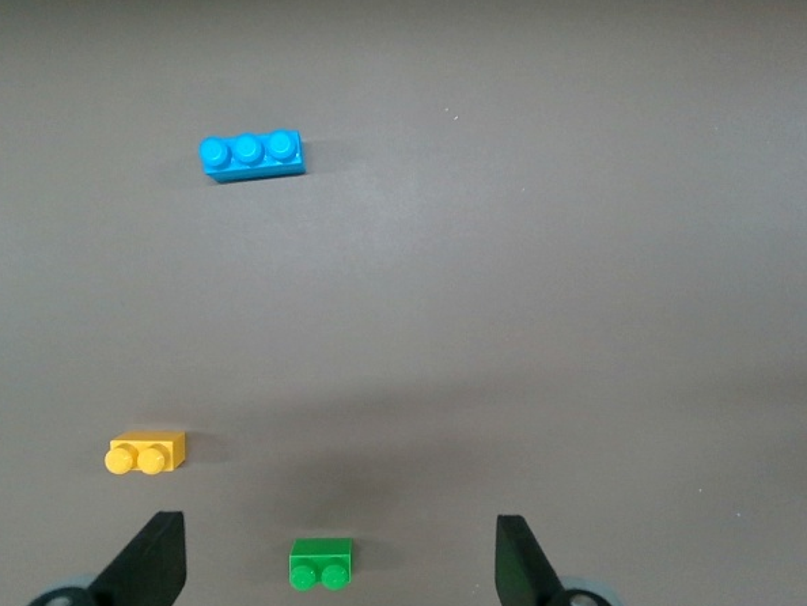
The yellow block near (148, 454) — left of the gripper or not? yes
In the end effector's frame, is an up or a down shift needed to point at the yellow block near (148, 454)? To aim directly at the yellow block near (148, 454), the end effector must shift, in its own frame, down.
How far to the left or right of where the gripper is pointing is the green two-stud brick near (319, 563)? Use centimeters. About 4.8 centimeters left.
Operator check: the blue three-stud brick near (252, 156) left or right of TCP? It's left for the blue three-stud brick near (252, 156).
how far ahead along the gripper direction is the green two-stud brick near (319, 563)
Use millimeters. About 350 millimeters along the axis.
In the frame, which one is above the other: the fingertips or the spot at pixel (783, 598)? In the frame, the fingertips are above the spot at pixel (783, 598).
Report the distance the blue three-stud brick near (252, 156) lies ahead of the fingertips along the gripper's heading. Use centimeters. I'd say 34.4 centimeters.
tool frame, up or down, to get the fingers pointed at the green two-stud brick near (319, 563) In the gripper frame, pointing straight at the green two-stud brick near (319, 563) requires the gripper to move down.
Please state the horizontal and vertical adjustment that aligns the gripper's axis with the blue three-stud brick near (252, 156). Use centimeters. Move the gripper 10.7 centimeters left and 19.1 centimeters up.
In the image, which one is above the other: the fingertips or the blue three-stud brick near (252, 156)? The blue three-stud brick near (252, 156) appears above the fingertips in the image.
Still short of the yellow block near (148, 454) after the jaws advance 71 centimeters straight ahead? no
